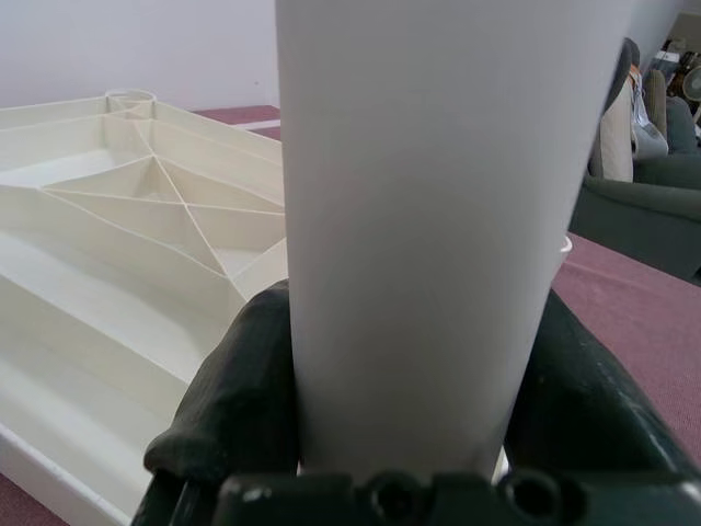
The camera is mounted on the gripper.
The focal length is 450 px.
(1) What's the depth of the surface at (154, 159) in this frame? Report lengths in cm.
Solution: 33.5 centimeters from the camera.
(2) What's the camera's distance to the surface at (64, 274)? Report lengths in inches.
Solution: 9.6 inches or so.
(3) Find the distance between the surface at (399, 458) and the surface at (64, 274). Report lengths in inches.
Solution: ~9.8 inches
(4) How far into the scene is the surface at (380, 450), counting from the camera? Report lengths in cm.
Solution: Estimated at 6.3 centimeters.
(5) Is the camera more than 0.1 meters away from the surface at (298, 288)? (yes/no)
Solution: no
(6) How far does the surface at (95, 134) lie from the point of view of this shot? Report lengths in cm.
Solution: Estimated at 40.6 centimeters.
